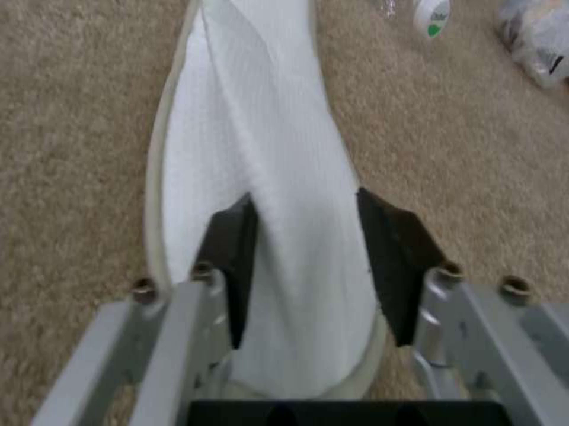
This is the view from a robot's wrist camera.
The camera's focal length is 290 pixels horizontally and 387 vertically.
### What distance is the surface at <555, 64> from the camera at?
Approximately 35.6 cm

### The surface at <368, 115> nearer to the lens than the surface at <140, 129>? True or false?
False

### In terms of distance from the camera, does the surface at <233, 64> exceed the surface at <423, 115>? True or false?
False

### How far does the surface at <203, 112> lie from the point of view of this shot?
Approximately 14.9 cm

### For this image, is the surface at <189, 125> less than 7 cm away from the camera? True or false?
False

